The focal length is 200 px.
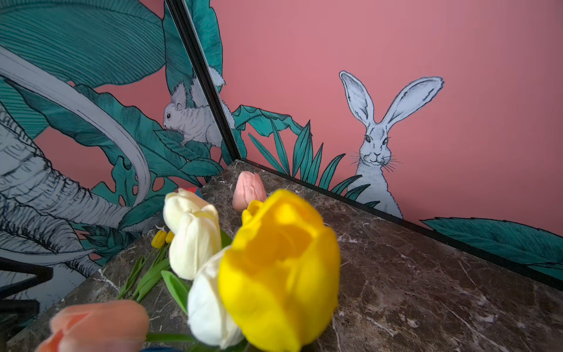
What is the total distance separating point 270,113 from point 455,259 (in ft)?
1.70

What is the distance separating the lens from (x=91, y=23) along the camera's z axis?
1.422 ft

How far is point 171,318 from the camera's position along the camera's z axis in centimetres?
7.0

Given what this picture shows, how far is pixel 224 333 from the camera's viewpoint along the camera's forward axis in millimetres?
83

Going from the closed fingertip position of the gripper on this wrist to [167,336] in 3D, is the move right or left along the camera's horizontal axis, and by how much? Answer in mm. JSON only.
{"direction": "left", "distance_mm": 37}

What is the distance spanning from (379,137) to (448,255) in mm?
250

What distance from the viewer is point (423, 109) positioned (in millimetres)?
332

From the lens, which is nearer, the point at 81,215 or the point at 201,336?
the point at 201,336

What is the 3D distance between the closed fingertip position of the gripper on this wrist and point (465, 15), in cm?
37.3

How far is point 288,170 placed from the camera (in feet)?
2.18

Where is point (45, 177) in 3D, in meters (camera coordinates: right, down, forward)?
(-0.530, -0.007, 0.445)

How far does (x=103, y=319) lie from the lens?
0.10 meters

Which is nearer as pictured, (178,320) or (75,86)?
(178,320)

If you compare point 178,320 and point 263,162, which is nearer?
point 178,320

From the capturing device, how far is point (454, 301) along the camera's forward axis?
32.7 cm

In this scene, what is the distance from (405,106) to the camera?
0.35 meters

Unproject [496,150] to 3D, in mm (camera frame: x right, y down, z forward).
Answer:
(334, -43, 300)

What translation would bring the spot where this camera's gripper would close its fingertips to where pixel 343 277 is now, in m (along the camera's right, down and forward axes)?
(0.127, 0.128, 0.294)

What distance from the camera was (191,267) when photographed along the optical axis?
124 mm

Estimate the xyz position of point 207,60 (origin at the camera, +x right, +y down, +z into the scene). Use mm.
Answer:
(-222, -346, 608)

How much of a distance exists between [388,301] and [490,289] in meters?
0.16

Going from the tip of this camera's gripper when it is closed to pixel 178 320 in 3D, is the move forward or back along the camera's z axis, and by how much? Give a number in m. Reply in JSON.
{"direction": "back", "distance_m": 0.024}

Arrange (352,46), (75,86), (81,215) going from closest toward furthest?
1. (352,46)
2. (75,86)
3. (81,215)

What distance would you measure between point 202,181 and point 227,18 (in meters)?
0.49

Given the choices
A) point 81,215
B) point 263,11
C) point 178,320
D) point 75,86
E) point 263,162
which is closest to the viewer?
point 178,320

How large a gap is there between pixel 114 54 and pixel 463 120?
0.73 m

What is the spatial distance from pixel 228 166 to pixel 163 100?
325 mm
